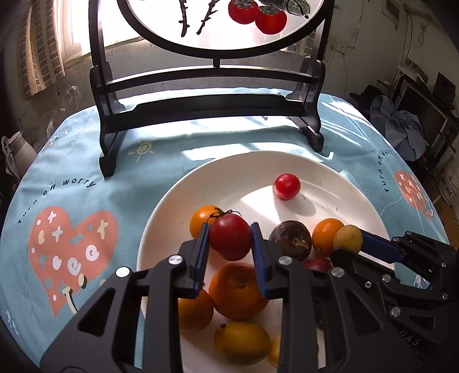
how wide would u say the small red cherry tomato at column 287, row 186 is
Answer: 3.1 cm.
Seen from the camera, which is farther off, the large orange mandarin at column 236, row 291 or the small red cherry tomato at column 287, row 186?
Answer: The small red cherry tomato.
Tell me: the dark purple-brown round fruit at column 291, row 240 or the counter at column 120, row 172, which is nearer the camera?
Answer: The dark purple-brown round fruit.
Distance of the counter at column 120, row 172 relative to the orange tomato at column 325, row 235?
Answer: 25.5 cm.
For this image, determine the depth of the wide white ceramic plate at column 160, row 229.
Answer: 14.1 cm.
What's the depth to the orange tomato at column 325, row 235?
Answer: 13.6 cm.
